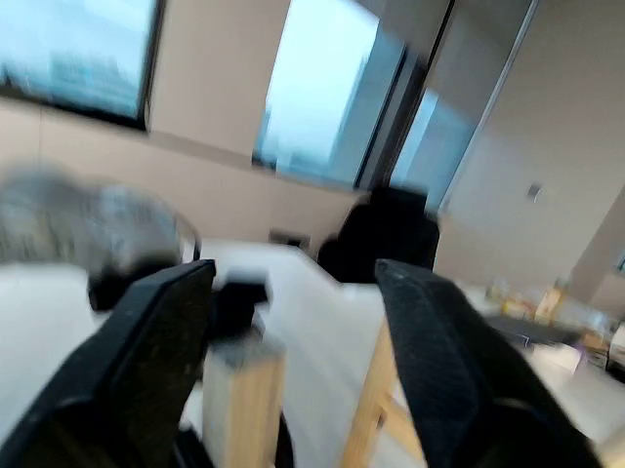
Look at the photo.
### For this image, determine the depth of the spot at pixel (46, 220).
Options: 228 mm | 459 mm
228 mm

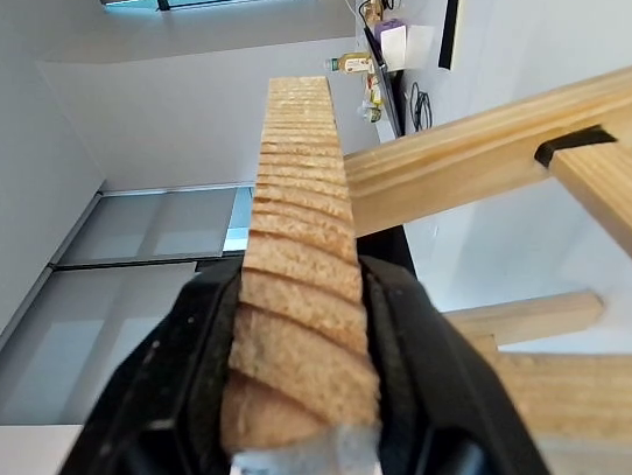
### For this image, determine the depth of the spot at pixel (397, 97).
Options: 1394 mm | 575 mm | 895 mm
895 mm

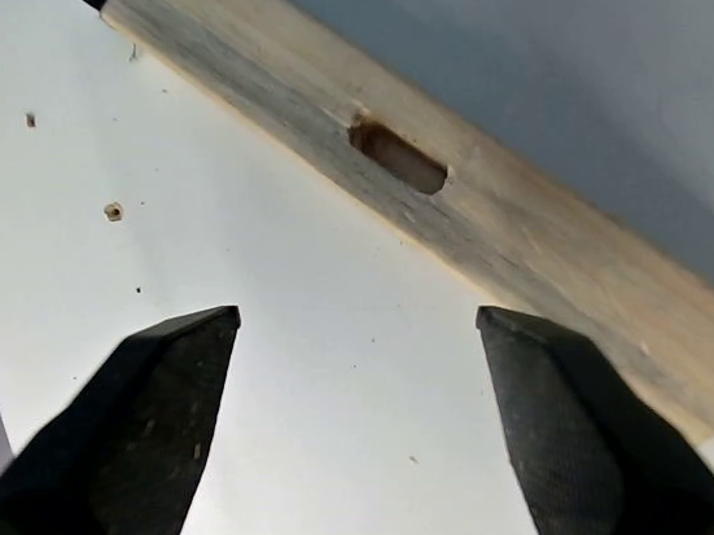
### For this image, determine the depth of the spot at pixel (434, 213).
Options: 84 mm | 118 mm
118 mm

